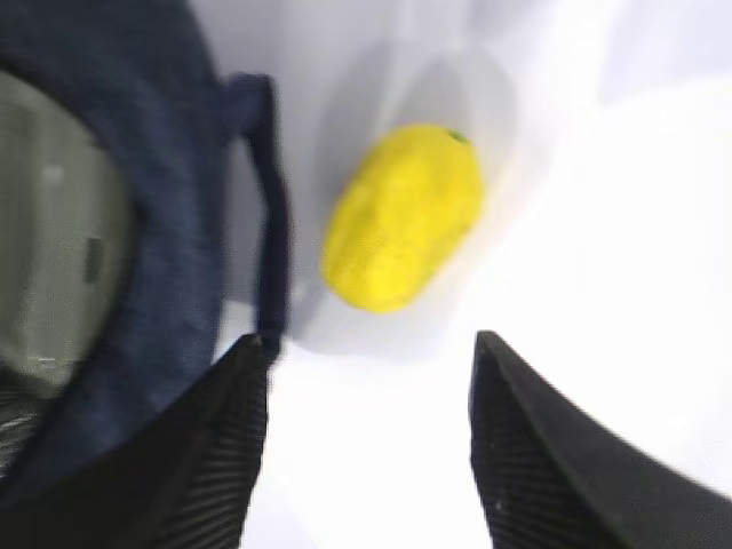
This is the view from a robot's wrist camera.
Tell me the distance from the camera to the spot at pixel (479,400). Use mm. Roughly is fine.

111 millimeters

Say the depth of the spot at pixel (233,24). Use mm. Roughly is fine.

359 millimeters

Work out whether the spot at pixel (666,203) or the spot at pixel (447,101) is the more distant one.

the spot at pixel (447,101)

Would the spot at pixel (549,506) be more than 140 millimeters from the camera in this shot? Yes or no?

no

From this vantage point, how far off is the spot at pixel (533,154)? Use mm. Roughly is fine.

230 millimeters

camera to the spot at pixel (630,480) distance pls
Use mm. Roughly is fine.

69 millimeters

